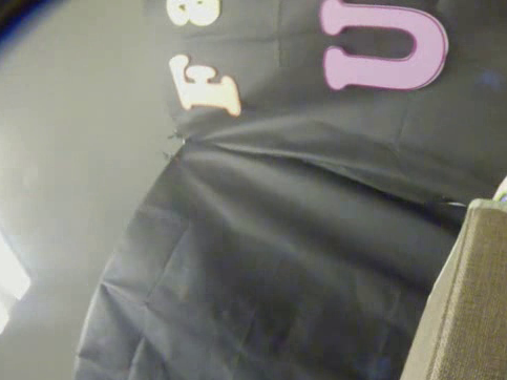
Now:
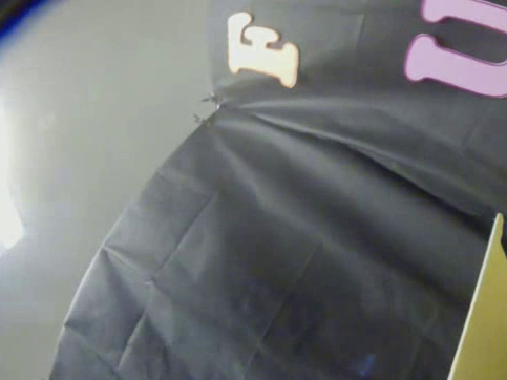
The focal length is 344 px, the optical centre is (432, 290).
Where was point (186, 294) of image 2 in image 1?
[175, 313]
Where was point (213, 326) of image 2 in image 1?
[202, 338]
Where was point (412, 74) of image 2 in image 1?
[334, 83]
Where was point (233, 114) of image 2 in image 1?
[197, 147]
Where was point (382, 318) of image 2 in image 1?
[347, 311]
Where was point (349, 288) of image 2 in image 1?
[314, 287]
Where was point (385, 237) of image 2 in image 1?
[342, 236]
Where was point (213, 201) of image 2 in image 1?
[189, 227]
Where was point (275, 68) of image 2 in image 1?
[220, 100]
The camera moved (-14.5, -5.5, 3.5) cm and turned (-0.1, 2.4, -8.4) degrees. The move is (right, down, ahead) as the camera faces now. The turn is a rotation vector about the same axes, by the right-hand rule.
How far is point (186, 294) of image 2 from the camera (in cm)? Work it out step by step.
Same point in image 1: (175, 313)
Lens distortion: too large to triangulate
Depth ≈ 78.8 cm
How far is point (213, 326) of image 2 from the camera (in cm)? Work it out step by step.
Same point in image 1: (202, 338)
Lens distortion: too large to triangulate
Depth ≈ 77.7 cm
